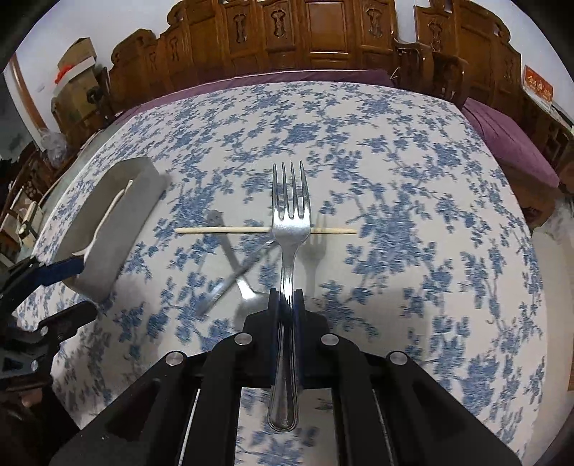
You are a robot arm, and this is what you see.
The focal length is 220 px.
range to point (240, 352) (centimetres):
7.2
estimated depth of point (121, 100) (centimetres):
116.6
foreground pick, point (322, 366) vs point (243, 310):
point (322, 366)
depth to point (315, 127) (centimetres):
31.6
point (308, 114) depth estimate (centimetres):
34.6
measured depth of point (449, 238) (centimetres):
18.5
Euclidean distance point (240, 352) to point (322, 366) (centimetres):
3.0
